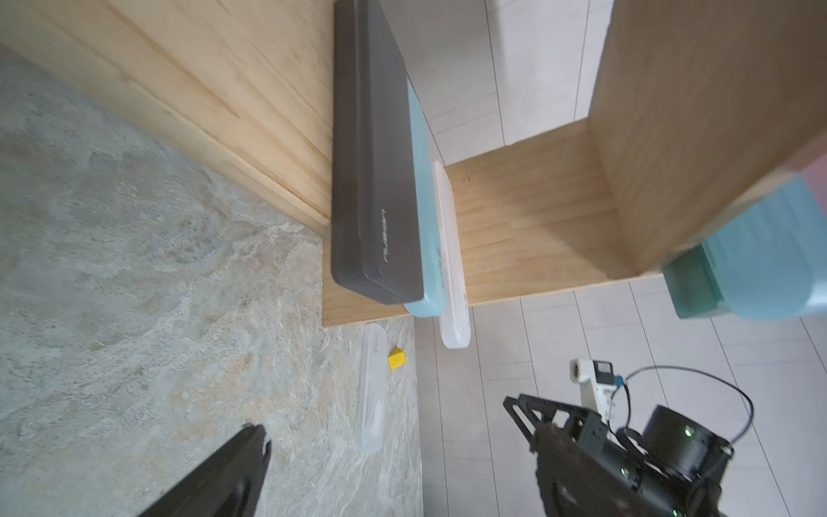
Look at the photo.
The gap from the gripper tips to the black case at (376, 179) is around 4.5 in.
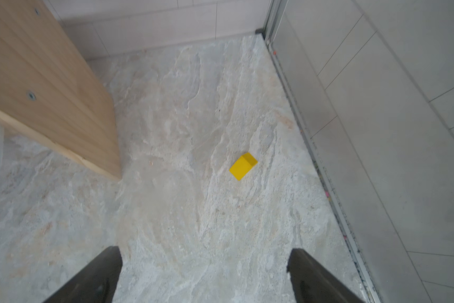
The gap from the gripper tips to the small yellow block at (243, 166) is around 10.9 in.
